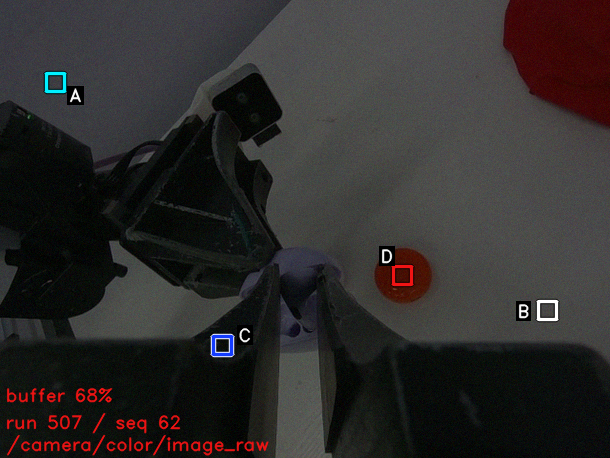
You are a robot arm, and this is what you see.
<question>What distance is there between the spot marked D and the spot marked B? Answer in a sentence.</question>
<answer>I'd say 0.11 metres.</answer>
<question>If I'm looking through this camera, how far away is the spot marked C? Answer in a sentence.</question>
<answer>That's 0.07 metres.</answer>
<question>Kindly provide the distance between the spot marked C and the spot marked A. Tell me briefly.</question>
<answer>Somewhere around 0.62 metres.</answer>
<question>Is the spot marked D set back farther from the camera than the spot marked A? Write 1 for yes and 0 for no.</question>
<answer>0</answer>
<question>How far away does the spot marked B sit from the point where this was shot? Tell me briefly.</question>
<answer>Approximately 0.28 metres.</answer>
